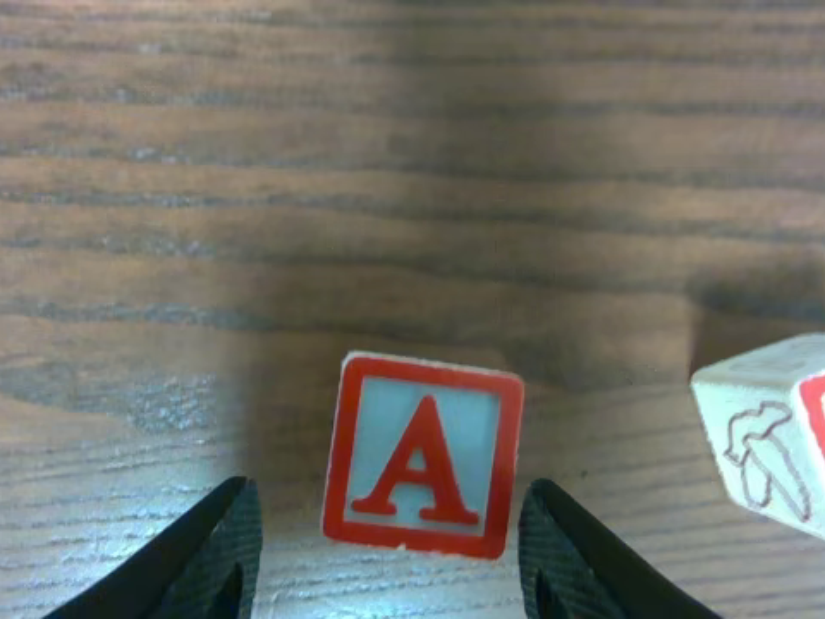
**Depth estimate for the block at pixel (428,415), please.**
About 3.3 in.

**If the end effector should aim straight at the block at pixel (428,415), what in-plane move is needed?**
Right 0.3 in and up 0.8 in.

